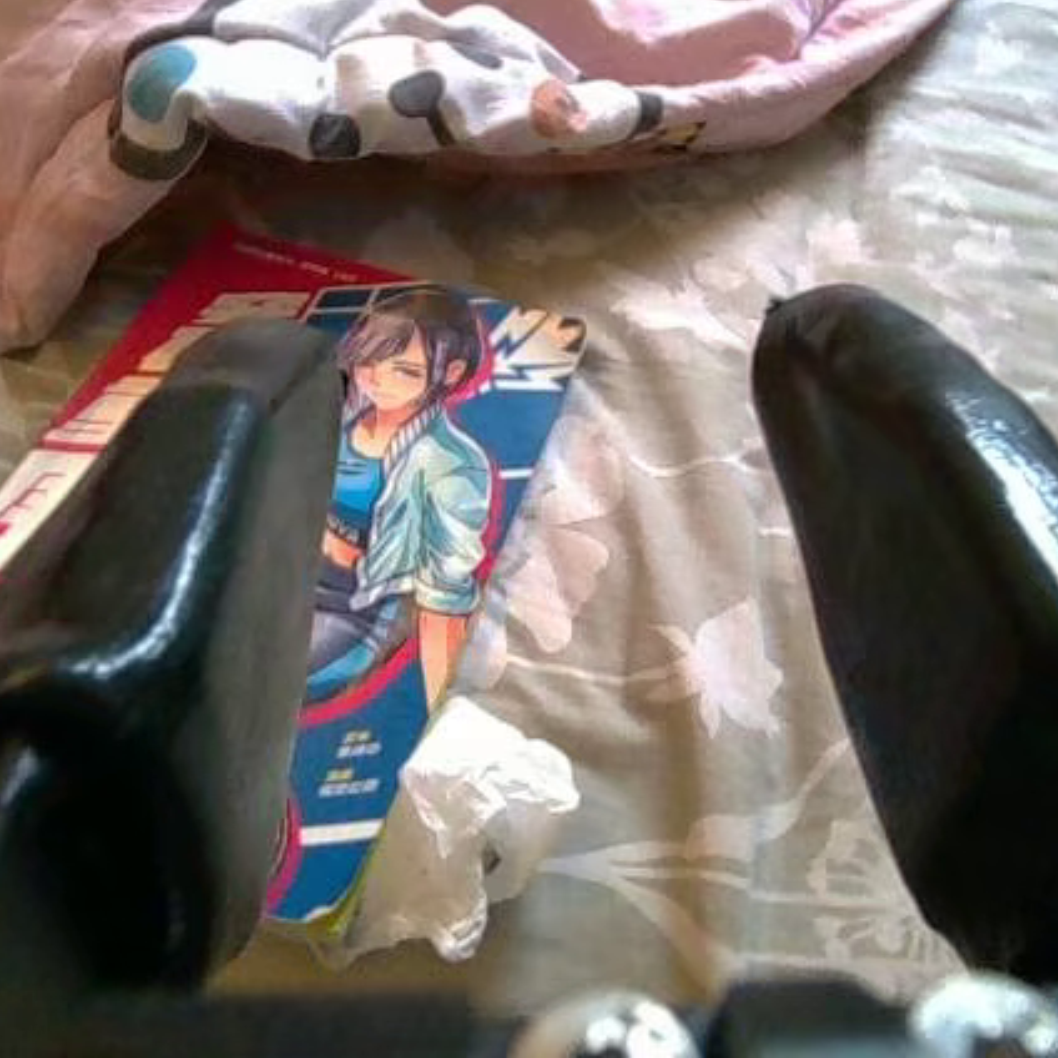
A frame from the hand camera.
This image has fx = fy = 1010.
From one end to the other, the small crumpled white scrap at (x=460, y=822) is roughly 54 mm.
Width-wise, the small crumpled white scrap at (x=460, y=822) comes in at 34 mm.
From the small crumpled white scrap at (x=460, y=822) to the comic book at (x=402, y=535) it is 95 mm.
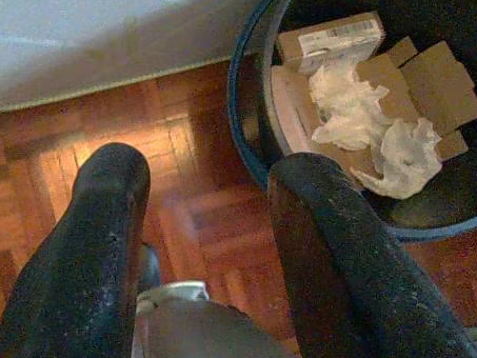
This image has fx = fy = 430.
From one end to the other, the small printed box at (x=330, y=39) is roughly 122 mm.
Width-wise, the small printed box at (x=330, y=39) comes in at 45 mm.
